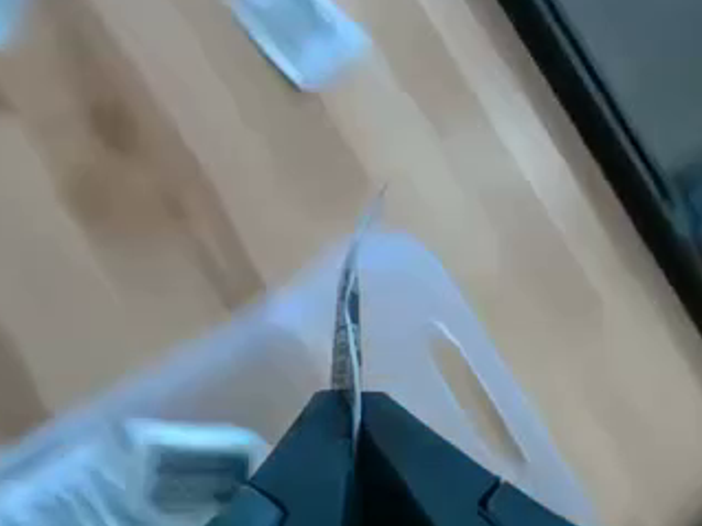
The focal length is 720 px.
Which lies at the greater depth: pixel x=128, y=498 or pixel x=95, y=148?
pixel x=95, y=148
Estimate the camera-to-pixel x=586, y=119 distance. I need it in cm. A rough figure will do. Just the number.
41
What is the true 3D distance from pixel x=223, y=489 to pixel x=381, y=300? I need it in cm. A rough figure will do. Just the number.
12
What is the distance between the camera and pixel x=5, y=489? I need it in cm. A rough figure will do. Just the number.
23
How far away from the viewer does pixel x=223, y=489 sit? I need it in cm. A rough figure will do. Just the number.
25
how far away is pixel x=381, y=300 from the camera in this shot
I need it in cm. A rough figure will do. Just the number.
33
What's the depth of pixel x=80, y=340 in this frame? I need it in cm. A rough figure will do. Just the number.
26
